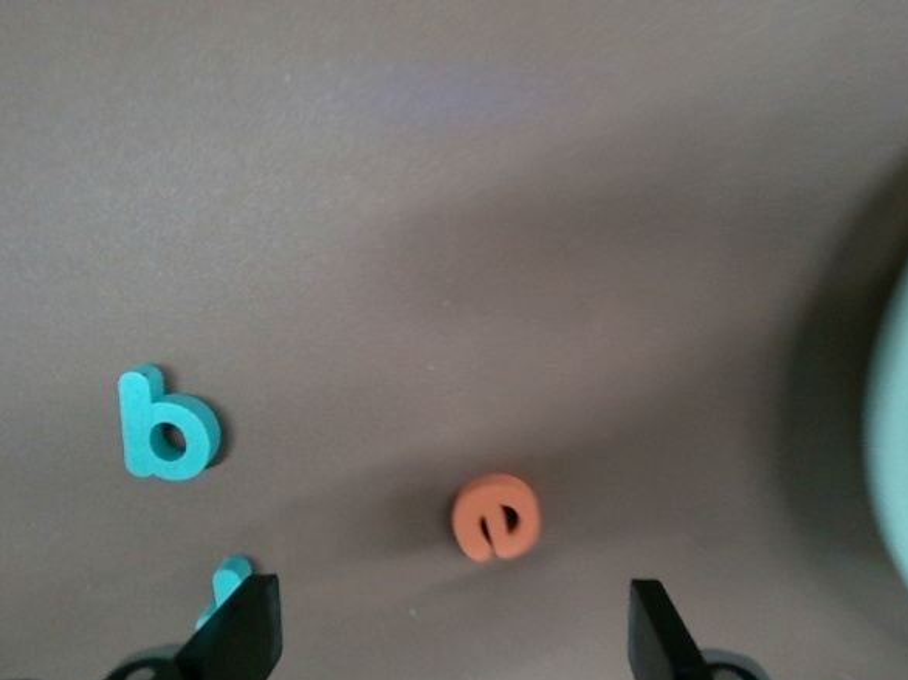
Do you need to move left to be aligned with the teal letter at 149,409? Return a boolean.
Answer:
true
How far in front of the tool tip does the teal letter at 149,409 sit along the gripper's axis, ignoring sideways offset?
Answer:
approximately 0.009 meters
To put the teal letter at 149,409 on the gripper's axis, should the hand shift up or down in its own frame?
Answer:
up
